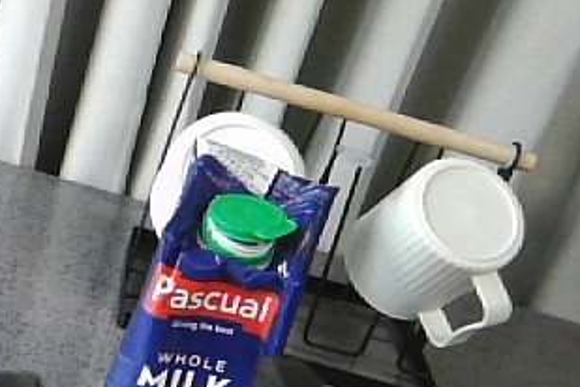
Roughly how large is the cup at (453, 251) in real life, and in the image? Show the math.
Physical span ≈ 11.5 cm
Opposite edges: (381, 311), (516, 200)
Apparent span = √((516 - 381)² + (311 - 200)²) = 175 px
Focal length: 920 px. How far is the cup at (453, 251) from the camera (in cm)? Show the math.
Depth = focal length · physical span / apparent span = 920 · 11.5 / 175 = 60.5 cm
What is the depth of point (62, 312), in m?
0.616
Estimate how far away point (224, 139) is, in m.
0.551
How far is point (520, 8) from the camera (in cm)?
72.7
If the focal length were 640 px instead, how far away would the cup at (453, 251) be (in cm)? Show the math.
Depth = focal length · physical span / apparent span = 640 · 11.5 / 175 = 42.1 cm
